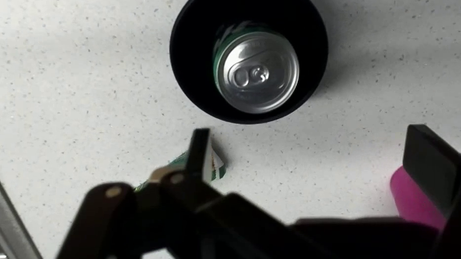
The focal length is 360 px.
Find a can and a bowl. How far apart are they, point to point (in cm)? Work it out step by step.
Can: at (258, 72), depth ≈ 24.2 cm
Bowl: at (192, 40), depth ≈ 29.6 cm
Difference across the image ≈ 6.0 cm
Depth difference = 29.6 - 24.2 = 5.4 cm
Total distance = √(difference across the image² + depth difference²) = √(6.0² + 5.4²) = 8.1 cm
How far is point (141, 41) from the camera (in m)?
0.339
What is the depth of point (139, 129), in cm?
38.8
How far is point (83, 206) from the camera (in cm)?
10.2
